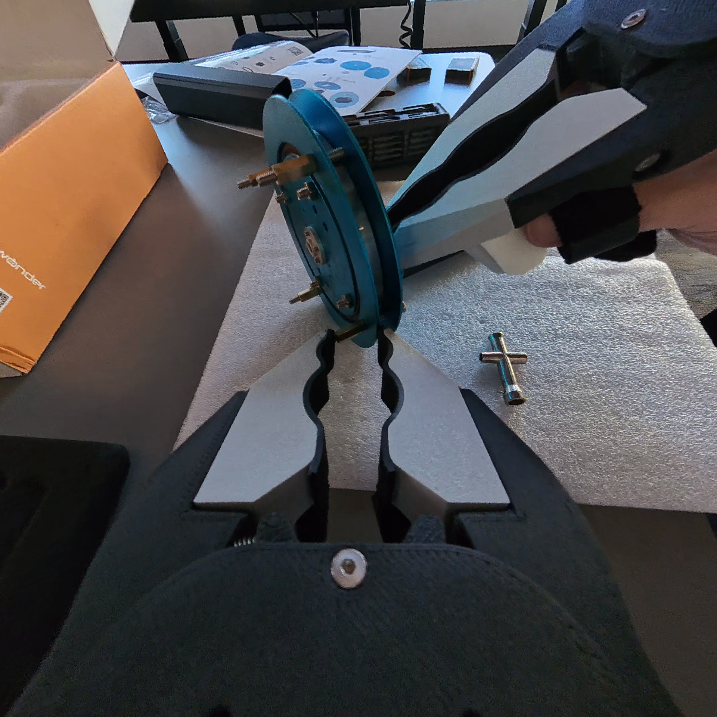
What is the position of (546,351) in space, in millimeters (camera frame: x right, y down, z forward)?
(116, -4, 185)

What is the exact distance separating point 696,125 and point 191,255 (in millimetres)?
292

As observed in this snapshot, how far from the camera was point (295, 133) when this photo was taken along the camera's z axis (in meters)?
0.110

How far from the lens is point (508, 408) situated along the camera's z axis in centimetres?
16.7

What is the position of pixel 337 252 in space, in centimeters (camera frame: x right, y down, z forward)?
(-0.9, -4.6, 13.1)

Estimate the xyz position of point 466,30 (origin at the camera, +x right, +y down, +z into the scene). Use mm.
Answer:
(822, -2496, 2286)

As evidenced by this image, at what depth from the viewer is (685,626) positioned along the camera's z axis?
0.119 meters

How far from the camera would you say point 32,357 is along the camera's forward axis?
198 mm

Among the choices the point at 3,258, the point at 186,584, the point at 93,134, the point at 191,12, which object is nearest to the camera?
the point at 186,584

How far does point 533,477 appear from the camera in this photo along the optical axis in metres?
0.068

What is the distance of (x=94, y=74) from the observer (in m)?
0.285

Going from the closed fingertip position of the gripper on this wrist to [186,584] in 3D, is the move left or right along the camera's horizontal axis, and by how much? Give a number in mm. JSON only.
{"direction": "left", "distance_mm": 27}

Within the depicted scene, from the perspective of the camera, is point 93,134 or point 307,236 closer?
point 307,236

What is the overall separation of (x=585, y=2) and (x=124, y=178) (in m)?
0.345

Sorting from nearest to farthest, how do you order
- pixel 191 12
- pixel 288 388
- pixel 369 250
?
pixel 288 388 < pixel 369 250 < pixel 191 12

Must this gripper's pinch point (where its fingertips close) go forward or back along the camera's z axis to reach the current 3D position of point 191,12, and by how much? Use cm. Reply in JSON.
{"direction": "forward", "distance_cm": 85.7}

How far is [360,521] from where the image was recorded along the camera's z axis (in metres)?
0.144

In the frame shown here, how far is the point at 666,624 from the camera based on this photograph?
11.9 cm

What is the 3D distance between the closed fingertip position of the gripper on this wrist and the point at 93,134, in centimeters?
29.1

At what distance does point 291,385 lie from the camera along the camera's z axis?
97 mm

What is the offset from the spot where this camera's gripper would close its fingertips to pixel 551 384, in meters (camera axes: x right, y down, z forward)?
(0.112, 0.030, 0.020)

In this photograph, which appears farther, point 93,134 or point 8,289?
point 93,134

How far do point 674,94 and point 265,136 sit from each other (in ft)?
0.468

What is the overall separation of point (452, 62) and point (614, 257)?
48.4 centimetres

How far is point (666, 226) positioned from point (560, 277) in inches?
4.07

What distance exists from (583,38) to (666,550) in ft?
0.684

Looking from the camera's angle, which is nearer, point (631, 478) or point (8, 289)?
point (631, 478)
